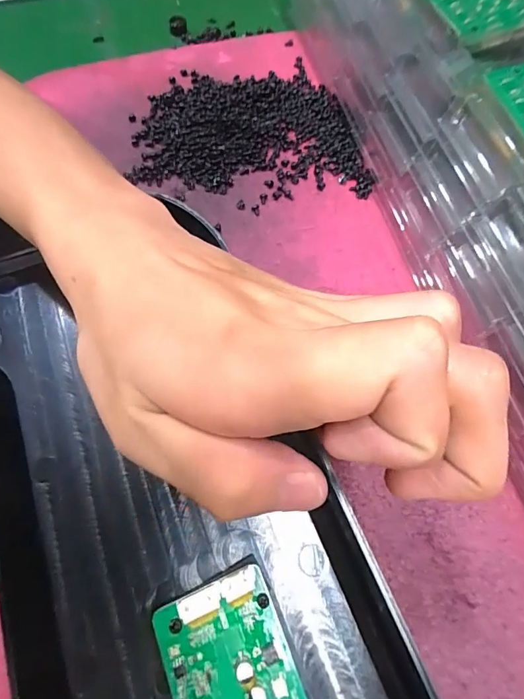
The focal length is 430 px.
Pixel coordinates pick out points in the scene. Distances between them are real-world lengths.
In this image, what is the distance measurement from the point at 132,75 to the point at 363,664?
0.373 meters

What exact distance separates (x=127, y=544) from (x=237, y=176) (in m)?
0.218

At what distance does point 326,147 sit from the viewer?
11.23 inches

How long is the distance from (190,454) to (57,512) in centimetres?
13.2

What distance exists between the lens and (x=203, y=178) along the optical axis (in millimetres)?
271

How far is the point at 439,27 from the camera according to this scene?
0.684 ft

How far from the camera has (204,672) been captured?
19.3 centimetres

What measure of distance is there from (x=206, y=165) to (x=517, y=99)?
0.177 meters

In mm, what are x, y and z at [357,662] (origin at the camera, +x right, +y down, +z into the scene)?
(38, 125, 207)

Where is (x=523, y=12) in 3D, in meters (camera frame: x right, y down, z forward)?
(0.143, -0.188, 0.220)

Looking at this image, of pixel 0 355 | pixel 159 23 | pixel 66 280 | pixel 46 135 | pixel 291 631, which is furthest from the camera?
pixel 159 23

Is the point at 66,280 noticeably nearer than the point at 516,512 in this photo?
Yes

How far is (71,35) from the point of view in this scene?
1.064 ft

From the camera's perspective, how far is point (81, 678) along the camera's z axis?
0.194 metres

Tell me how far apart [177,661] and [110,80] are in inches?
13.70

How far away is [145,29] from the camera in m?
0.321

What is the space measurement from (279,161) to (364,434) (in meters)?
0.234

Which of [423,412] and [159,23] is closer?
[423,412]

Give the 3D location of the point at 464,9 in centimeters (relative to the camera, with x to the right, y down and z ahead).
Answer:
(11.4, -19.4, 22.4)

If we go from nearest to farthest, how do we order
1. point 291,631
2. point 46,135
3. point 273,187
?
point 46,135, point 291,631, point 273,187

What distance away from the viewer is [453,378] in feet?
0.345

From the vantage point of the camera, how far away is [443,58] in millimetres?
216

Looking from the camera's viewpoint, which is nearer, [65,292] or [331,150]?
[65,292]
